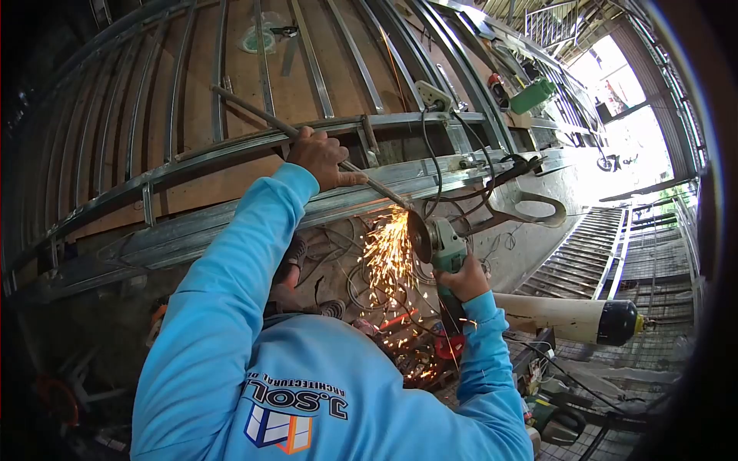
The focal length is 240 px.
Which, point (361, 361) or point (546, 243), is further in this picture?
point (546, 243)

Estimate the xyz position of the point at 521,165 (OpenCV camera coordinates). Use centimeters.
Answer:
(42.1, -14.0, 47.9)

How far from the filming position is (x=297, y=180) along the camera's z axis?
1.195 feet

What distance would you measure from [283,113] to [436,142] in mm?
458

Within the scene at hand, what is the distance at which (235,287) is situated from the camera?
9.75 inches

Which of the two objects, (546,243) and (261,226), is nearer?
(261,226)

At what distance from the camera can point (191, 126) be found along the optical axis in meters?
0.46

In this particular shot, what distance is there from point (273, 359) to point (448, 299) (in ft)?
1.16

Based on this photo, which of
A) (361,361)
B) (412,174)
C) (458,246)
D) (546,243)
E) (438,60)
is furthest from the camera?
(546,243)

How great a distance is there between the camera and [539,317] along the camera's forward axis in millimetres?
853

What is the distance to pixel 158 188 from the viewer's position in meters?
0.40

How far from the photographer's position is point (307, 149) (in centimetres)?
37.7

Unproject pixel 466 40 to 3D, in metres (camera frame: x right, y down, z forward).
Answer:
(0.578, -0.936, 0.859)

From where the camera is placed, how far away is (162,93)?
375 millimetres

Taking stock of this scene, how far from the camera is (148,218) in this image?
320 mm

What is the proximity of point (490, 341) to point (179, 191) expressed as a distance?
0.72 metres

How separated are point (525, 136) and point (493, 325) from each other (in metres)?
0.92

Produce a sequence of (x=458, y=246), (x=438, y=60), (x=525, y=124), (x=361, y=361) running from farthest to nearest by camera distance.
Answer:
(x=525, y=124) → (x=438, y=60) → (x=458, y=246) → (x=361, y=361)

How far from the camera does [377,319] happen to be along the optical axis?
120.4cm

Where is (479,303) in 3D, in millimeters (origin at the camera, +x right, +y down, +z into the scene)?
(230, 153, 378)

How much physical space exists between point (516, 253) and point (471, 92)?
4.907 feet

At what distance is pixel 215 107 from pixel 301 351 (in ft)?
1.57

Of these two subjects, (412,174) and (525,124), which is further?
(525,124)
